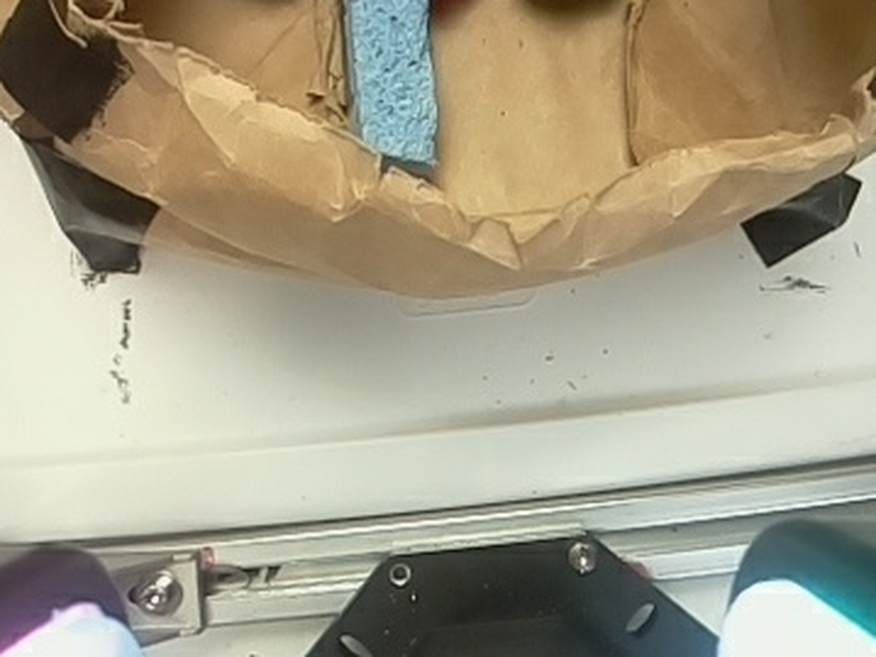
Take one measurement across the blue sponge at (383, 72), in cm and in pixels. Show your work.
Physical size ≈ 2.8 cm
Edge pixels: (348, 75), (433, 69)
Size in the image = √((433 - 348)² + (75 - 69)²) = 85 px
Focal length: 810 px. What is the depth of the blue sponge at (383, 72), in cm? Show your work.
Distance from the camera = focal length × physical size / size in the image = 810 × 2.8 / 85 = 26.7 cm
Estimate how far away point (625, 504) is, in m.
0.280
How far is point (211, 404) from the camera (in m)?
0.285
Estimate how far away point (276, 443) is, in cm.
28.4
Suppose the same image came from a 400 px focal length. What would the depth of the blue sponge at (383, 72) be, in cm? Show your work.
Distance from the camera = focal length × physical size / size in the image = 400 × 2.8 / 85 = 13.2 cm
